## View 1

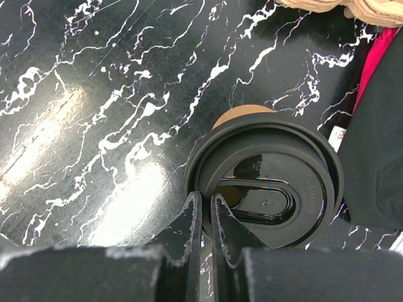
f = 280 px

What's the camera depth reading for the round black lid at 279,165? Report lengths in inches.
It's roughly 5.5 in from the lens.
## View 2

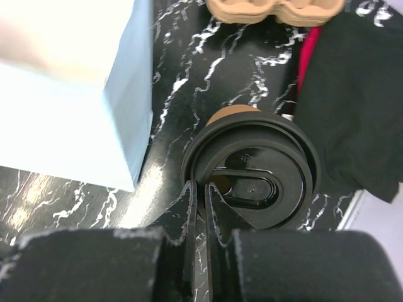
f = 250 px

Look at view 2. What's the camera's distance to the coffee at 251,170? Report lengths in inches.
Depth: 5.7 in.
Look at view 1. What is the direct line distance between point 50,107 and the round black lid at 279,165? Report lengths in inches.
13.6 in or so.
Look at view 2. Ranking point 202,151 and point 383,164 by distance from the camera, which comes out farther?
Point 383,164 is deeper.
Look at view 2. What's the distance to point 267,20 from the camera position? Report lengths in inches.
Looks like 17.1 in.
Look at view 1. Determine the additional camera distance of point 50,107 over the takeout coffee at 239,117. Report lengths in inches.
by 9.4 in
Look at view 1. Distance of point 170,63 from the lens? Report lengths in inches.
Point 170,63 sits about 15.6 in away.
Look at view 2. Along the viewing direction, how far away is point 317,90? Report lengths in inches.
Its depth is about 15.5 in.
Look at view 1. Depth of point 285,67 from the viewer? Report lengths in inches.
It's about 16.2 in away.
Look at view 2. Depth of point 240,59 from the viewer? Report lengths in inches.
Somewhere near 16.9 in.
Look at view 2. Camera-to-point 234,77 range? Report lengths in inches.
Estimated at 16.9 in.
